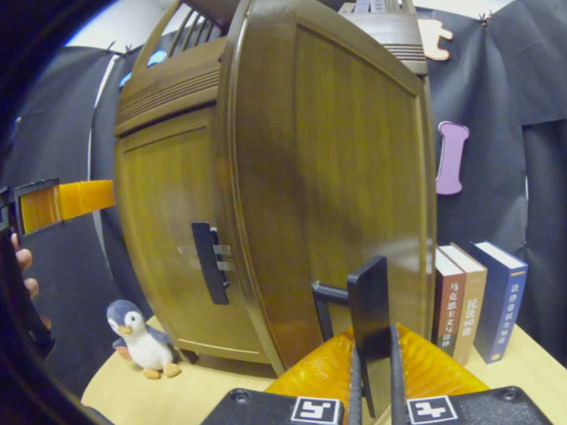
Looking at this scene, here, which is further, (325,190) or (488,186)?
(488,186)

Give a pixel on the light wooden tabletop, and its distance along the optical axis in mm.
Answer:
(204, 390), 465 mm

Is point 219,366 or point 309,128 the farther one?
point 219,366

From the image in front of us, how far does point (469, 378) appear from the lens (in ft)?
0.188

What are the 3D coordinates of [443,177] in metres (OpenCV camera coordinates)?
(0.578, -0.161, 0.809)

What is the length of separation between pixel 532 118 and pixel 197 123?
1.022m

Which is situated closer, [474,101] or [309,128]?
[309,128]

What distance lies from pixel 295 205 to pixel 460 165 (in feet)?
3.096

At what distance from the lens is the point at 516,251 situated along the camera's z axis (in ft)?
2.376

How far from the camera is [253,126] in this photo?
13.0cm

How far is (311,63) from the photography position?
14.7 centimetres

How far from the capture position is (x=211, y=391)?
45.9cm

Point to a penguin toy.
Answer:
[136,330]

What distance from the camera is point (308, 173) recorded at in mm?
156

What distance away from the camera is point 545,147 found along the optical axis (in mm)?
507

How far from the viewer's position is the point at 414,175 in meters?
0.278

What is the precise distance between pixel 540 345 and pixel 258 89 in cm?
124.5

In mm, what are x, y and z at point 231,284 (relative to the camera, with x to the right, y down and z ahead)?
(-92, 128, 402)

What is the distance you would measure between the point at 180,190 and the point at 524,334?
80.1 cm
